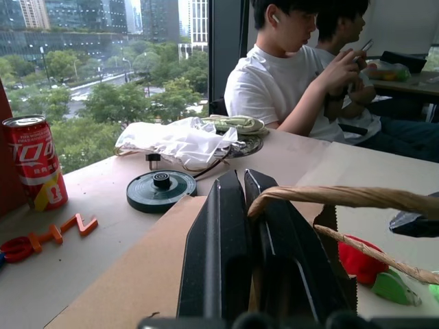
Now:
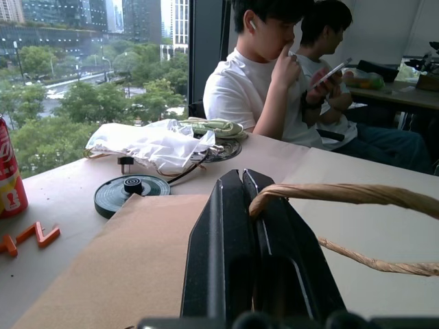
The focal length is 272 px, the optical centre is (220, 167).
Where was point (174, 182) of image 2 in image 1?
[199, 177]
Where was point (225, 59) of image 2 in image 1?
[245, 56]
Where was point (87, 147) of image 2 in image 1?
[116, 145]
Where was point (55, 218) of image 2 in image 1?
[92, 211]
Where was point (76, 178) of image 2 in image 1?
[108, 174]
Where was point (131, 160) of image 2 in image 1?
[158, 157]
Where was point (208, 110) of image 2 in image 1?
[230, 106]
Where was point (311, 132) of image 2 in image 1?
[333, 127]
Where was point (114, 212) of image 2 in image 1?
[145, 205]
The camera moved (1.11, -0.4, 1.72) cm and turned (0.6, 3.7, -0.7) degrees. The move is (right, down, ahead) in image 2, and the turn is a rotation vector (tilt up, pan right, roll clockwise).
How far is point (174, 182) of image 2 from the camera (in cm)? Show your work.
In image 1: (199, 177)
Lens distortion: small
Corrected for the turn = (199, 177) rotated by (-0.6, -3.7, 0.7) degrees = (181, 180)
Disparity in x = 181 - 174 = 7 px, too small to triangulate
Estimated depth ~ 47.9 cm
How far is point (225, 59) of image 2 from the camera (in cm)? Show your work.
In image 1: (245, 56)
Lens distortion: small
Corrected for the turn = (245, 56) rotated by (-0.6, -3.7, 0.7) degrees = (229, 60)
Disparity in x = 229 - 225 = 4 px, too small to triangulate
Estimated depth ~ 104.8 cm
